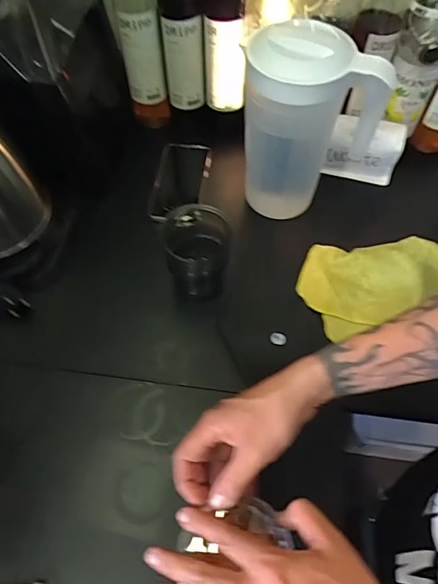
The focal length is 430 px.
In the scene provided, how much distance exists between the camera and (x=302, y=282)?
58.4 centimetres

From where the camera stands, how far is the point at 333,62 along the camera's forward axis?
45.5 cm

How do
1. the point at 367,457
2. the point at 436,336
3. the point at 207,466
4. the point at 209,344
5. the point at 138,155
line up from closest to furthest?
1. the point at 436,336
2. the point at 207,466
3. the point at 209,344
4. the point at 138,155
5. the point at 367,457

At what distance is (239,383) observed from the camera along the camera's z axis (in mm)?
523

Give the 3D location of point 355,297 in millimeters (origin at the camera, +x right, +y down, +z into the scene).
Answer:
(184, 7, 574)

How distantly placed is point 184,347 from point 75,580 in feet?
0.88

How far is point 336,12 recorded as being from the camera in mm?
570

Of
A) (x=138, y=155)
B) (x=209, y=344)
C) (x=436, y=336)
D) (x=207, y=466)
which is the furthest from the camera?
(x=138, y=155)

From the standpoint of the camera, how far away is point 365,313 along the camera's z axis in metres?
0.56

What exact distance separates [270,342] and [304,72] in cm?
30.7

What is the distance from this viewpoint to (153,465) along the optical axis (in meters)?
0.47

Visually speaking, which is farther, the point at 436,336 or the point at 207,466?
the point at 207,466

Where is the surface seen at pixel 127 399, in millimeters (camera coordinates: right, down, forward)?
(-110, 129, 514)

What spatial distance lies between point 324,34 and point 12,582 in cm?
65.6

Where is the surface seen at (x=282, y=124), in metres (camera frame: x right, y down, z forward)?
(0.073, -0.195, 0.497)

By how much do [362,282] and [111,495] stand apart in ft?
1.32

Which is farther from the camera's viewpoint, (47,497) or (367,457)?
(367,457)

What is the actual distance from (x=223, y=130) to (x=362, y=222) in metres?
0.27

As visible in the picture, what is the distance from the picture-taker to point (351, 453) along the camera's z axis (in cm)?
136.4

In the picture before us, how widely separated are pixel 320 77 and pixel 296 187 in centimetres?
20.1

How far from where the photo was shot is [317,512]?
34.9 centimetres

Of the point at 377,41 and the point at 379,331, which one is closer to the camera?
the point at 379,331

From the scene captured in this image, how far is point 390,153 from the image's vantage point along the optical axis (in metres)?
0.65
